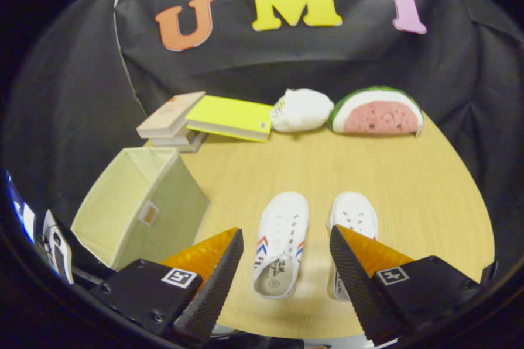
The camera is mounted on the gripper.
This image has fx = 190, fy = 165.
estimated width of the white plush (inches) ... 8
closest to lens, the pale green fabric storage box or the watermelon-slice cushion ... pale green fabric storage box
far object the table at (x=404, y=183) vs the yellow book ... yellow book
